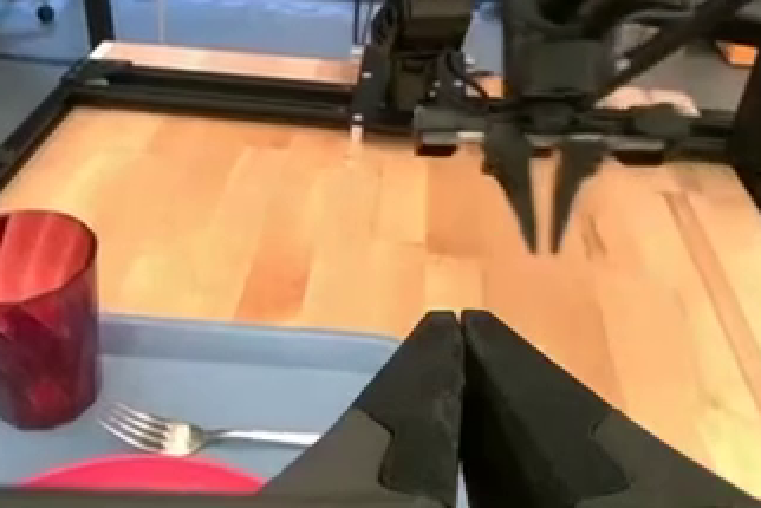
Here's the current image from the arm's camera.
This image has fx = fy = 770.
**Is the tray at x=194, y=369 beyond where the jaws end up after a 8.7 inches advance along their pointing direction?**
Yes.

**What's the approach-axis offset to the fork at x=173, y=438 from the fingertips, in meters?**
0.290 meters.

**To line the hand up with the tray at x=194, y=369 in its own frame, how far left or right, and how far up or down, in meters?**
0.138 meters left; 0.221 meters down.

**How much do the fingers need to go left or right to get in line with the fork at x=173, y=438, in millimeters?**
138 millimeters left.

